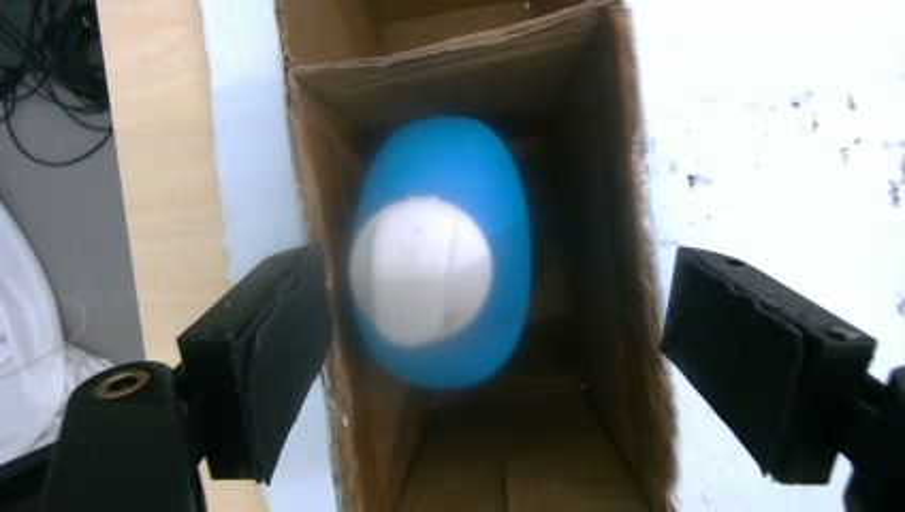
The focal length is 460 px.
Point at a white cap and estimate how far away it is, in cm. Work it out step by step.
Pixel: (423, 261)
Edge pixels: (376, 213), (464, 326)
Size in the image = √((464 - 376)² + (326 - 213)²) = 143 px
Physical size ≈ 3.2 cm
Distance from the camera = focal length · physical size / size in the image = 460 · 3.2 / 143 = 10.3 cm
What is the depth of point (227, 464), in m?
0.070
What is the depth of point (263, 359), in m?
0.071
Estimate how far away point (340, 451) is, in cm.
11.8
